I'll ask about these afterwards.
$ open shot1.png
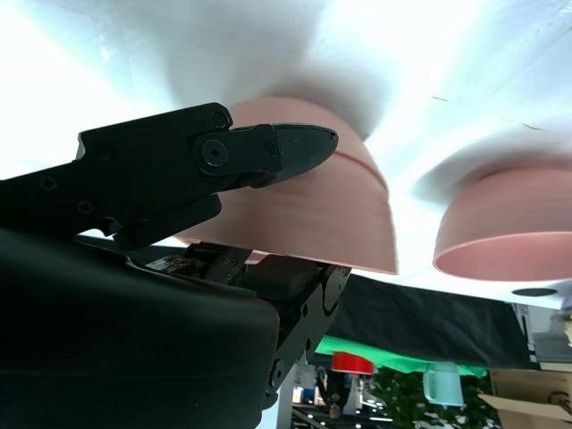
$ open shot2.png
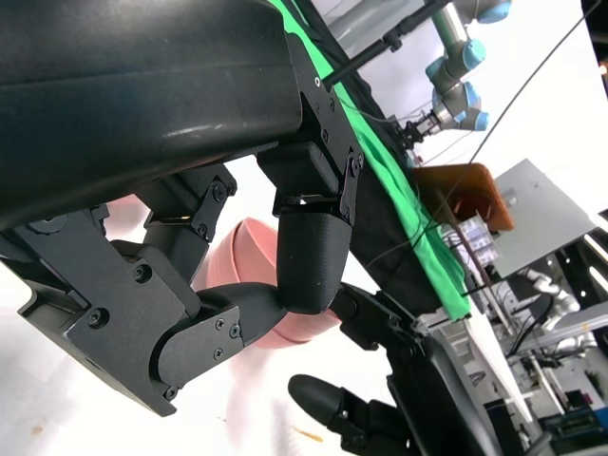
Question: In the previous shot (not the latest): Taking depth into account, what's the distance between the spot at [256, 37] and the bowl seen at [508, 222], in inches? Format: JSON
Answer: {"answer_in": 6.6}

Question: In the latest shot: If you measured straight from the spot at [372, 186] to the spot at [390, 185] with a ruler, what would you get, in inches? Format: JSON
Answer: {"answer_in": 1.9}

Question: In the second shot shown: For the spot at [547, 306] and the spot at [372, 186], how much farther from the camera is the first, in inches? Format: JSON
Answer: {"answer_in": 68.2}

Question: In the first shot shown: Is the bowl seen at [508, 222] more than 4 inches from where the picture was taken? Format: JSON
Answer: {"answer": true}

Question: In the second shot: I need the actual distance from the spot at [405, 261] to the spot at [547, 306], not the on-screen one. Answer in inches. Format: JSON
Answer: {"answer_in": 86.3}

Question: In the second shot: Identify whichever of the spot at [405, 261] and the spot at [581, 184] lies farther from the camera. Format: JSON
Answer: {"answer": "spot at [581, 184]"}

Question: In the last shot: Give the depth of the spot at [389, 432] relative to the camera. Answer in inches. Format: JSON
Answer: {"answer_in": 9.9}

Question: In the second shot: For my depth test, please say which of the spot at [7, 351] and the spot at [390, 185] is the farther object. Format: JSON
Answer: {"answer": "spot at [390, 185]"}

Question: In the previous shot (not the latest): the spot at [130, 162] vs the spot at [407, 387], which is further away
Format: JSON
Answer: {"answer": "spot at [407, 387]"}

